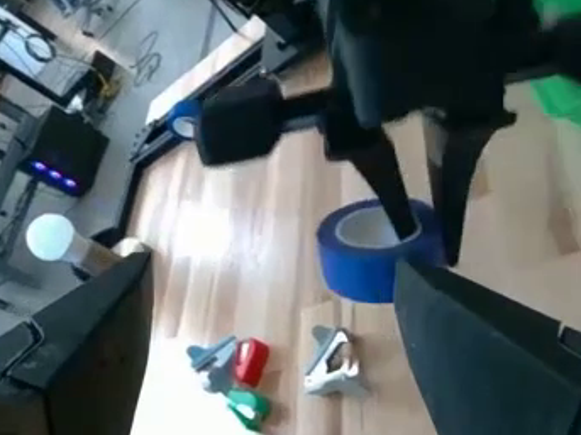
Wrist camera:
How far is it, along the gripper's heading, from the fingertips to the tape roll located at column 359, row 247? ~13.4 cm.
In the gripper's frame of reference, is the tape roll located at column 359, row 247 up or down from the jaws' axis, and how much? 5.6 cm down.
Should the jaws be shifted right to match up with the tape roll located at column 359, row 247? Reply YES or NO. YES.
